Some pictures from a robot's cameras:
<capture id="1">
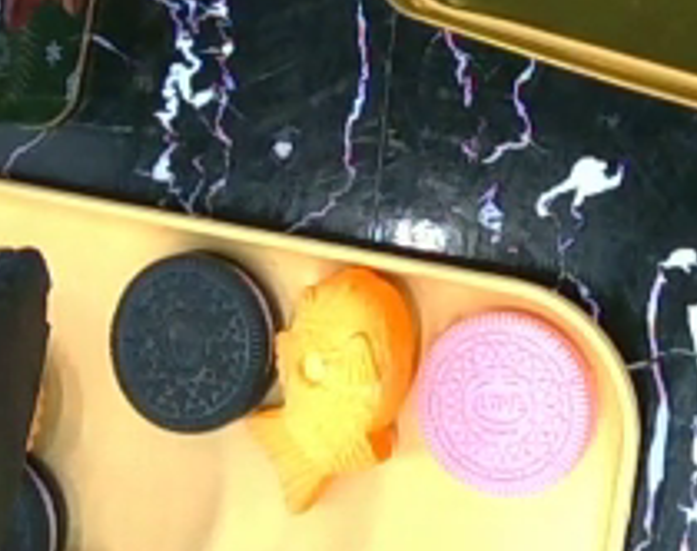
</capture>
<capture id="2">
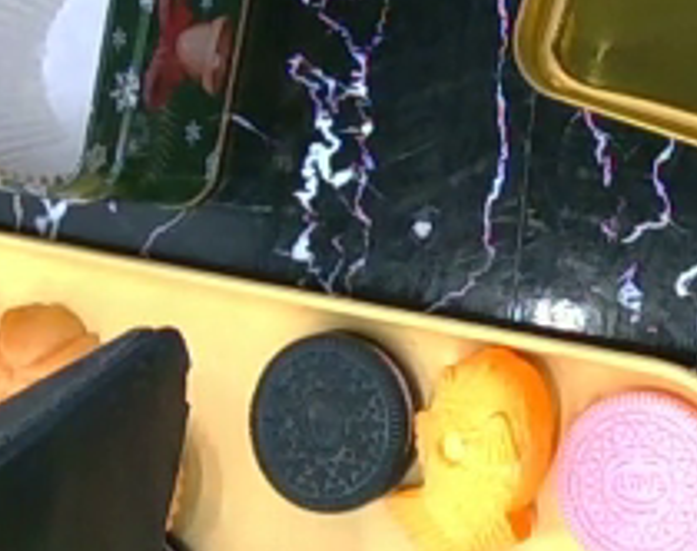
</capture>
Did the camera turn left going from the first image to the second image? yes
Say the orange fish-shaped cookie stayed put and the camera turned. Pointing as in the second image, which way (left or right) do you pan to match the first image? right
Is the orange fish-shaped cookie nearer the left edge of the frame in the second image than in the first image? no
